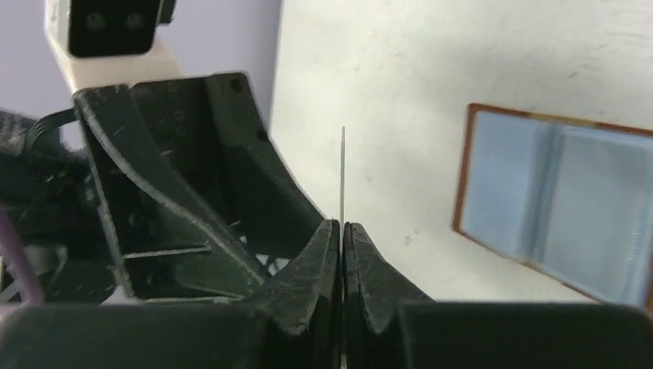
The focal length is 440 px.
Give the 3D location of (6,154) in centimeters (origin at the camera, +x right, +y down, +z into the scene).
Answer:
(-16.8, -1.6, 23.8)

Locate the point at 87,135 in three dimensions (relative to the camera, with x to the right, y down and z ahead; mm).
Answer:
(-105, -22, 199)

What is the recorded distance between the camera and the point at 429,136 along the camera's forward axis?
0.380 meters

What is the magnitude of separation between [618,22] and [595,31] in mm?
13

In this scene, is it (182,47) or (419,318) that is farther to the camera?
(182,47)

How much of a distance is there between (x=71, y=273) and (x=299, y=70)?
1.319 ft

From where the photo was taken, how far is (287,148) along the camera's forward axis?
660mm

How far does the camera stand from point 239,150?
0.750ft

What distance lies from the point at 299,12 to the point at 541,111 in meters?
0.403

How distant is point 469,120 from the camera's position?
33.9 cm

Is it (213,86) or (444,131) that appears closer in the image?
(213,86)

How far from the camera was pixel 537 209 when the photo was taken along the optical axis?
0.278 meters

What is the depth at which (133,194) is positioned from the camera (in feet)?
0.682

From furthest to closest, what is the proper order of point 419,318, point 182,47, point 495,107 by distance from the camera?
1. point 182,47
2. point 495,107
3. point 419,318

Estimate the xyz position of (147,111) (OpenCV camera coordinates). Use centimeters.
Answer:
(-8.7, -3.6, 21.9)

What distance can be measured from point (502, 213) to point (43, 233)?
0.294 meters

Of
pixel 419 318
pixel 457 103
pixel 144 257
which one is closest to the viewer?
pixel 419 318

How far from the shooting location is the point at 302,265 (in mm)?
101

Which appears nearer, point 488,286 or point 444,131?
point 488,286

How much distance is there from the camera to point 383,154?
444mm

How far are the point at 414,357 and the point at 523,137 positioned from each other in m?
0.288

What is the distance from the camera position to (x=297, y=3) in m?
0.601

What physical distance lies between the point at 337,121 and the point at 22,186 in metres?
0.335
